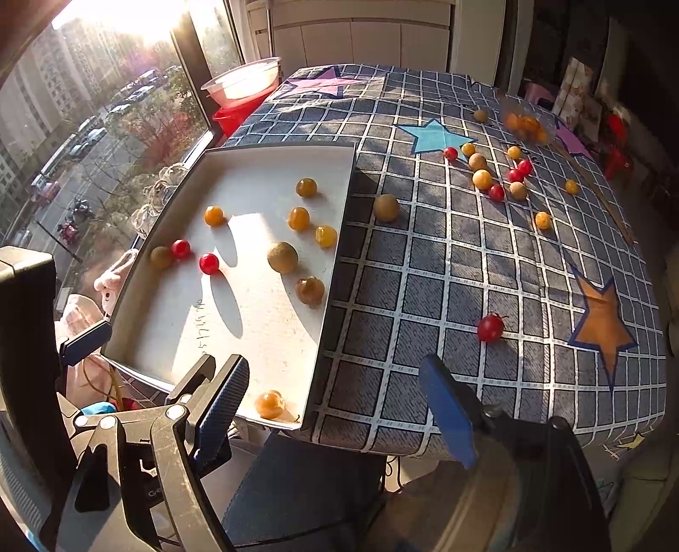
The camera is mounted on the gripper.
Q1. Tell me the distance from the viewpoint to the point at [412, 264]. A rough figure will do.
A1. Around 224 millimeters

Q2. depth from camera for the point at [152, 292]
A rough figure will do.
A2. Around 229 millimeters

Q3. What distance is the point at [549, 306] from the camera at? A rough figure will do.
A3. Around 192 millimeters

